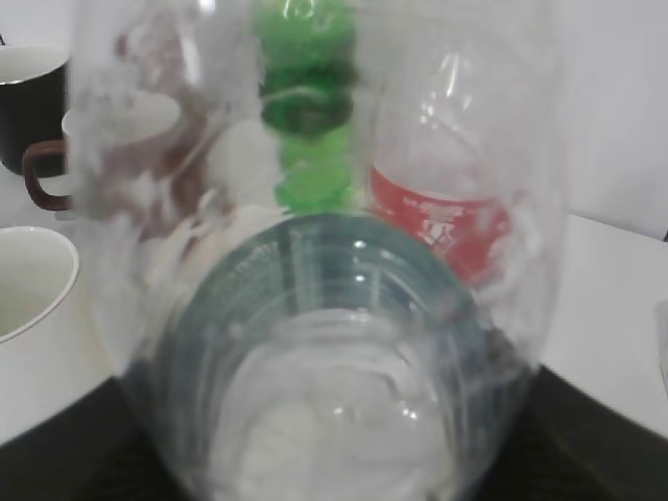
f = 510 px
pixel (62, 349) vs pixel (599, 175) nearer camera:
Pixel (62, 349)
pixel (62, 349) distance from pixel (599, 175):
35.7 centimetres
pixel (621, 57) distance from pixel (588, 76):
2.2 centimetres
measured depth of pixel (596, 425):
7.1 centimetres
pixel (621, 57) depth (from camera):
32.8 centimetres
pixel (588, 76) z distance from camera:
34.3 centimetres
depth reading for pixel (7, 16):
58.5 centimetres
